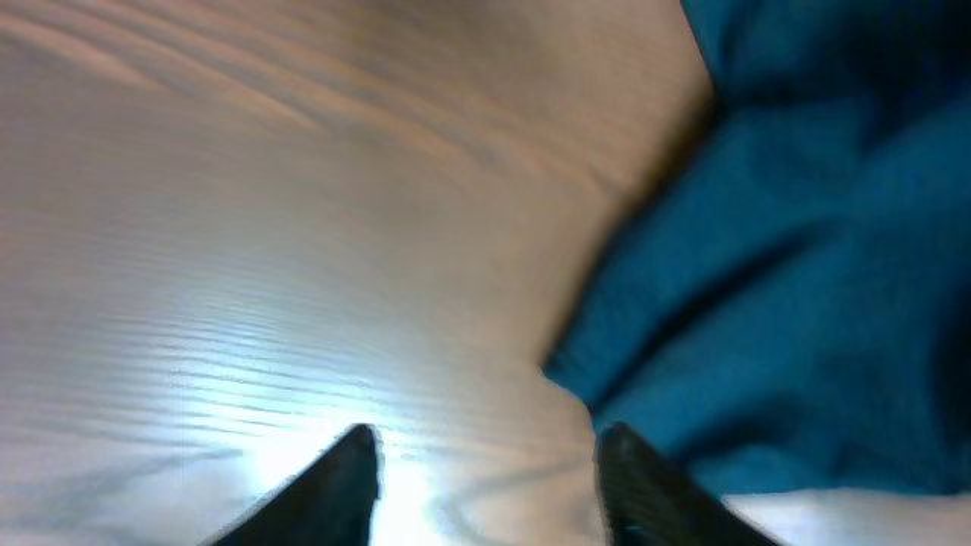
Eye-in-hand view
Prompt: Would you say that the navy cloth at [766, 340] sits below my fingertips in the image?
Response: no

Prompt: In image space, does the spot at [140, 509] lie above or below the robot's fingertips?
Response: below

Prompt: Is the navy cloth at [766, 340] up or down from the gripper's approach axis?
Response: down

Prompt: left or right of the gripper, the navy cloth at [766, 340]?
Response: right

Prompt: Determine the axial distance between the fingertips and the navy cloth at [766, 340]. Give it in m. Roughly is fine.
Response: about 0.22 meters

